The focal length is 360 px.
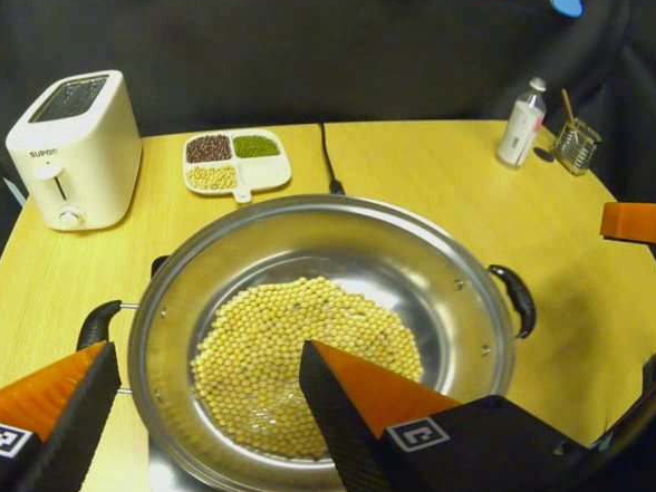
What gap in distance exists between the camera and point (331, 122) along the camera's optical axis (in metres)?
0.632

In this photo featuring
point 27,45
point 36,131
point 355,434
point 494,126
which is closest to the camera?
point 355,434

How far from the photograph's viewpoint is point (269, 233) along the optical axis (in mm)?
301

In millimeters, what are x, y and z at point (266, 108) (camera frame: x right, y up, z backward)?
(-96, 267, -568)

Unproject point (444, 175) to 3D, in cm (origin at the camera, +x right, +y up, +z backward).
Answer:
(20.6, 12.5, -58.4)

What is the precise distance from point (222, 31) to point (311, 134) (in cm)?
25.1

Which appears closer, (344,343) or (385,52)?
(344,343)

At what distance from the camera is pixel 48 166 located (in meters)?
0.298

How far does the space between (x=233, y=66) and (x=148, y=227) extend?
324 mm

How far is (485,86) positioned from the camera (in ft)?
2.058

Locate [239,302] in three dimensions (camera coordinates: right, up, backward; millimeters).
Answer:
(-74, -57, -299)

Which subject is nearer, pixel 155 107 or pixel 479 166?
pixel 155 107

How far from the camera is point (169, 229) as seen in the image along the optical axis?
1.364 ft

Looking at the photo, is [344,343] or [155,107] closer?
[344,343]

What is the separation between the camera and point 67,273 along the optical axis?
336mm

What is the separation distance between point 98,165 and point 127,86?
249 millimetres

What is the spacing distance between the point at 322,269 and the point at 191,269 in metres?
0.124

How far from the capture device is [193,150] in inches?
19.99

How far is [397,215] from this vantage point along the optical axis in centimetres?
31.2

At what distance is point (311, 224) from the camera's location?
1.016ft

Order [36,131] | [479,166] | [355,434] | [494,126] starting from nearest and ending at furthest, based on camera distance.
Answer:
[355,434]
[36,131]
[479,166]
[494,126]

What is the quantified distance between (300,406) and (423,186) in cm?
42.1

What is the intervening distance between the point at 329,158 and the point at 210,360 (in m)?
0.411
